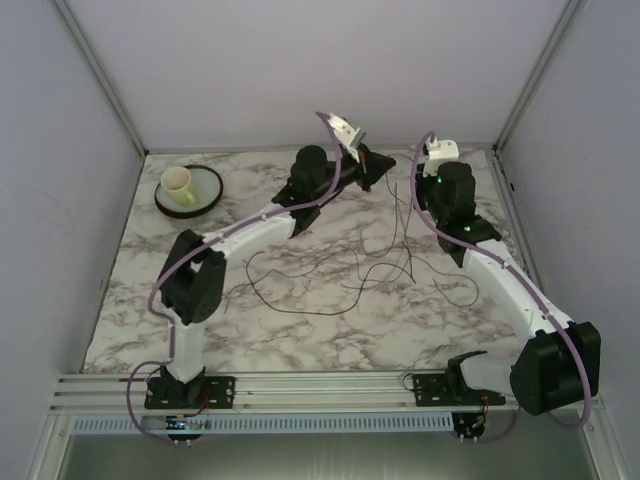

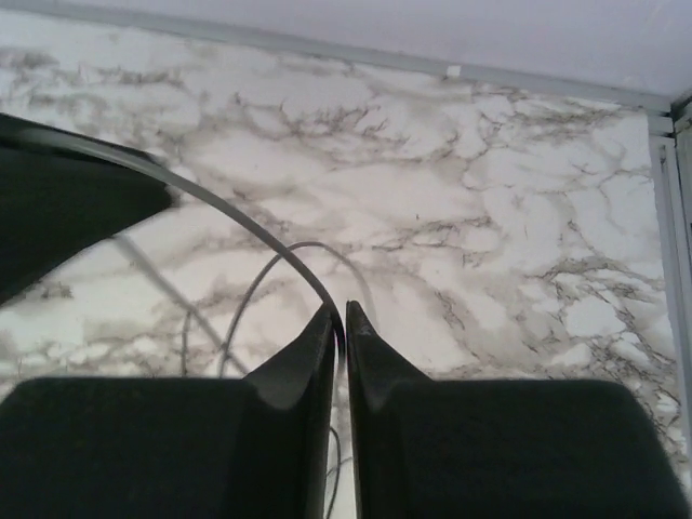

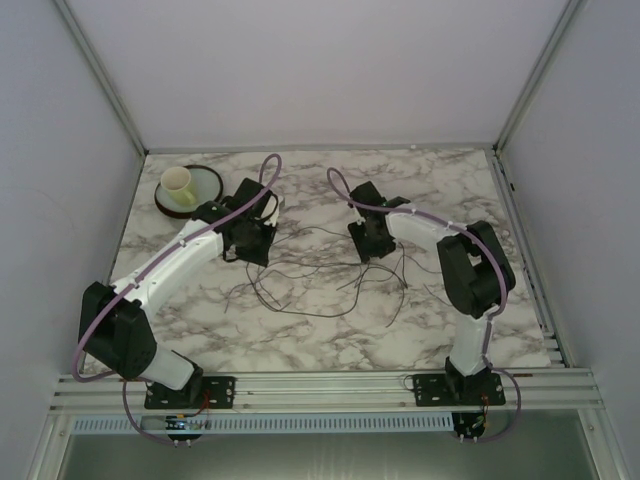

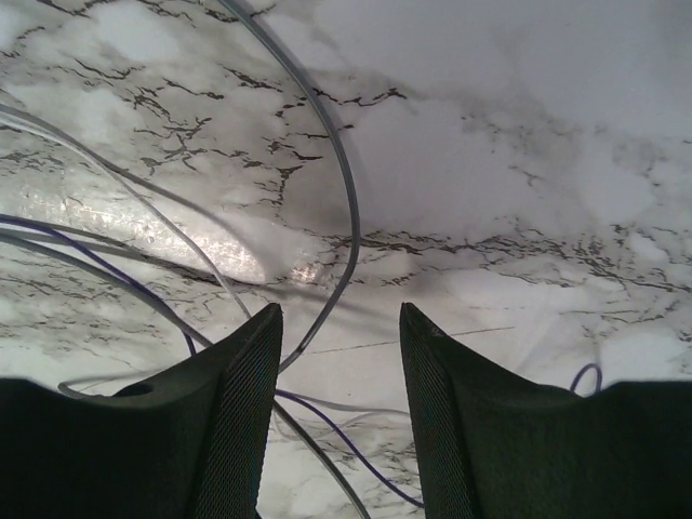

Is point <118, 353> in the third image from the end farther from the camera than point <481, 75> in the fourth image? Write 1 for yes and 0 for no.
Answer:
1
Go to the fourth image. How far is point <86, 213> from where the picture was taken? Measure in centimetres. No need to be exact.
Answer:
14 centimeters
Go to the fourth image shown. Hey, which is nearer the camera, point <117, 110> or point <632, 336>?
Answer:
Point <117, 110>
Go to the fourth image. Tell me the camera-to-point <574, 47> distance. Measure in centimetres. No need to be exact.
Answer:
12 centimeters
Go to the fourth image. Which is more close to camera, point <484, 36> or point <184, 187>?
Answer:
Point <484, 36>
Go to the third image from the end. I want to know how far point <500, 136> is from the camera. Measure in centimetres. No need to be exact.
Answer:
46 centimeters
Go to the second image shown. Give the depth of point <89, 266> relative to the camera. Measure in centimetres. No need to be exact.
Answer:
39 centimeters
